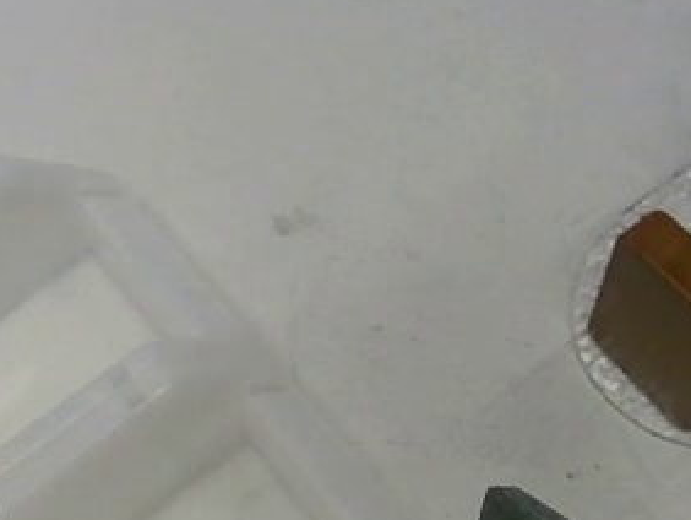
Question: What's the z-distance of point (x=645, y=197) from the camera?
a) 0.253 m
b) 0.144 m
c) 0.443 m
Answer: c

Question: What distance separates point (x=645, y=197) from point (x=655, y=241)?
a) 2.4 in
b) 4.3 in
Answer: b

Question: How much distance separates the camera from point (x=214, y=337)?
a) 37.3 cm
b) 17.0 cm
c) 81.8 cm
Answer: a

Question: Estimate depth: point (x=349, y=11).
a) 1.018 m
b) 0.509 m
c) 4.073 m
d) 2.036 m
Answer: b

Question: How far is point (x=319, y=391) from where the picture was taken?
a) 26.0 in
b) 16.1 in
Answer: b

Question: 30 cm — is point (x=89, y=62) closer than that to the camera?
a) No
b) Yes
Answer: a

